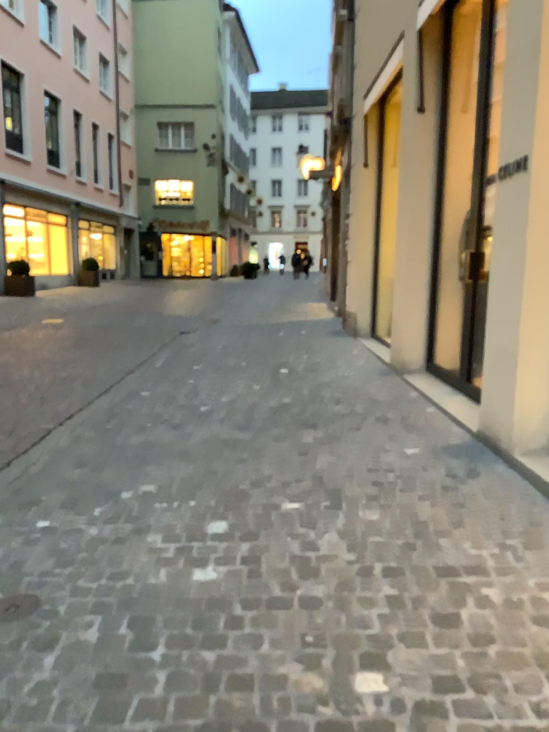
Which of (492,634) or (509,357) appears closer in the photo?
(492,634)

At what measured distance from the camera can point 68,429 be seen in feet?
14.6

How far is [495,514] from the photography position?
288 centimetres

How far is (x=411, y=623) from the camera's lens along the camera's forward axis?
6.60ft

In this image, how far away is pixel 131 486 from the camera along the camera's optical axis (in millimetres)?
3312

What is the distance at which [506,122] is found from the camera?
134 inches

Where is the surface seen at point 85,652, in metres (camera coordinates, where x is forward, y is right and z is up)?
(1.88, -0.59, -0.93)

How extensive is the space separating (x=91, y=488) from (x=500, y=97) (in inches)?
125

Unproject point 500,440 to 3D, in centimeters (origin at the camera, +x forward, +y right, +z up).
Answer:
(360, 137, -50)

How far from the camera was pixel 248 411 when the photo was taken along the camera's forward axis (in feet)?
16.0

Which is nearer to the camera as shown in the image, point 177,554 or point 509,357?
point 177,554

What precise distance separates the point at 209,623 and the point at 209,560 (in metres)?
0.45

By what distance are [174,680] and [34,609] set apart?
68 cm

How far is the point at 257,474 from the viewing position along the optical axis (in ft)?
11.4

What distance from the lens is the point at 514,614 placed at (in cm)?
206

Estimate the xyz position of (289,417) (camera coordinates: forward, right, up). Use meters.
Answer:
(4.70, 0.12, -0.47)

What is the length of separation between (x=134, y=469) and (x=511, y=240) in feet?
8.59

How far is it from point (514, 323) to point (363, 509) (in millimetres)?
1464

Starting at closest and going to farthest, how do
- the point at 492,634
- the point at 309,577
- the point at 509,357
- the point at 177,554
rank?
1. the point at 492,634
2. the point at 309,577
3. the point at 177,554
4. the point at 509,357

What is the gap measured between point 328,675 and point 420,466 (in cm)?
197

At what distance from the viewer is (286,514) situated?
291cm

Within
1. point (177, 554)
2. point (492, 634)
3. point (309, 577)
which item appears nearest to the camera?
point (492, 634)

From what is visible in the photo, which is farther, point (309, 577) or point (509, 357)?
point (509, 357)
